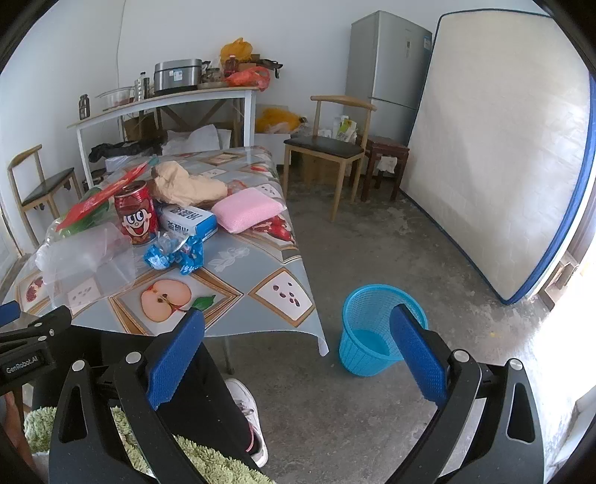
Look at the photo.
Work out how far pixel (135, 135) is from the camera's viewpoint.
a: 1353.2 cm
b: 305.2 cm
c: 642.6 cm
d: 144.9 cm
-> d
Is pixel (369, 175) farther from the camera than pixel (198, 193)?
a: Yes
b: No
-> a
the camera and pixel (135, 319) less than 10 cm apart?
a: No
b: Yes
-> a
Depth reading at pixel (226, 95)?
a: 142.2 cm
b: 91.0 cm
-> b
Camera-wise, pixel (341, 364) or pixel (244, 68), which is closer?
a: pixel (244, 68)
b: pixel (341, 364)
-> b
